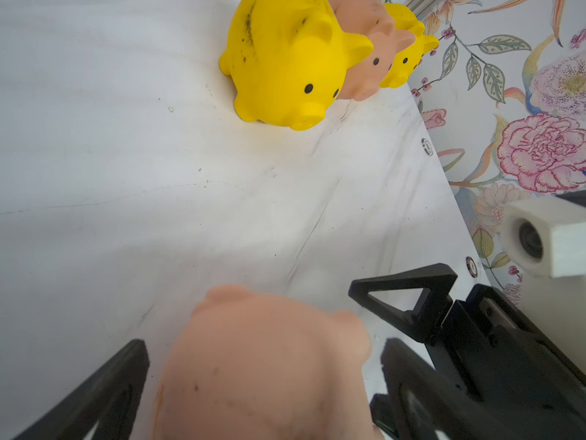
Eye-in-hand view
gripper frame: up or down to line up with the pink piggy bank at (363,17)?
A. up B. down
A
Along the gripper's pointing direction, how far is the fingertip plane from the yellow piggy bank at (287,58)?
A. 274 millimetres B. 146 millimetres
B
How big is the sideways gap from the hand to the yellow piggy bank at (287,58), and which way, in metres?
right by 0.016 metres
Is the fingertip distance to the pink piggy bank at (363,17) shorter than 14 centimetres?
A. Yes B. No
B
